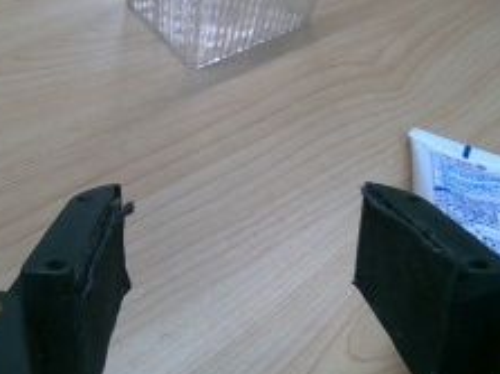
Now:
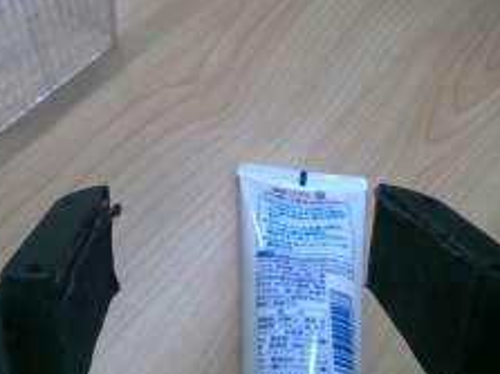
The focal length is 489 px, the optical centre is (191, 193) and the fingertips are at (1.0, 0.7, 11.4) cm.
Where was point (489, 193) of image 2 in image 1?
out of view
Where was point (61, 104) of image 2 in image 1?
[260, 56]
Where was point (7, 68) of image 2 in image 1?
[217, 22]
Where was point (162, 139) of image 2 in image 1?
[343, 100]
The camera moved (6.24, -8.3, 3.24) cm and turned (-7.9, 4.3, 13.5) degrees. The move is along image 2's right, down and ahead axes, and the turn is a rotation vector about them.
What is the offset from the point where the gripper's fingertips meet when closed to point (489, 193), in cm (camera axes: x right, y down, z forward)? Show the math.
Same point in image 1: out of view, so can't triangulate
Depth by eye: about 23.6 cm
Right of the camera: about 14.6 cm
Down from the camera: about 0.0 cm
Offset = (right, down, depth) - fingertips = (14.6, 0.0, 23.6) - (1.0, 0.7, 11.4) = (13.6, -0.7, 12.2) cm
Between the fingers? no
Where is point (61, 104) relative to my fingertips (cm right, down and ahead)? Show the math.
Same point in image 1: (260, 56)
Lens distortion: small
Without the rotation = (260, 56) rotated by (7.9, -4.3, -13.5) degrees = (182, -27)
Shift in y = -27 - 104 = -131 px
Pixels from centre = -27 - 193 = -220 px
Depth = (focal length * move down - pixels from centre * move ahead) / shift = (489 * (-8.3) - (-220) * 3.24) / (-131) = (-4058.7 - (-712.8)) / (-131) = -3345.9 / (-131) = 25.5 cm
Right of the camera = (x - centre x) * depth / focal length = (61 - 191) * 25.5 / 489 = -6.8 cm
Down from the camera = (y - centre y) * depth / focal length = (104 - 193) * 25.5 / 489 = -4.6 cm
Offset = (right, down, depth) - fingertips = (-6.8, -4.6, 25.5) - (1.0, 0.7, 11.4) = (-7.8, -5.3, 14.1) cm
Between the fingers? no
